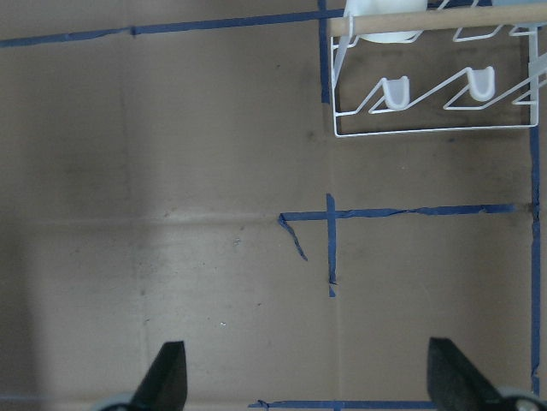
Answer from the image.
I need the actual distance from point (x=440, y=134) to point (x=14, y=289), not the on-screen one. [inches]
That's roughly 22.8 in.

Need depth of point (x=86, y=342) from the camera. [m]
Roughly 0.524 m from the viewpoint.

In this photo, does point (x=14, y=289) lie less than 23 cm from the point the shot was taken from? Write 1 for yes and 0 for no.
0

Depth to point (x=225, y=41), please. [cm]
Its depth is about 48.5 cm.

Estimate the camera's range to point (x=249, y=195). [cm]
Close to 49.4 cm.

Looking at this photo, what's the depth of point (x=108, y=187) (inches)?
20.0 in from the camera.

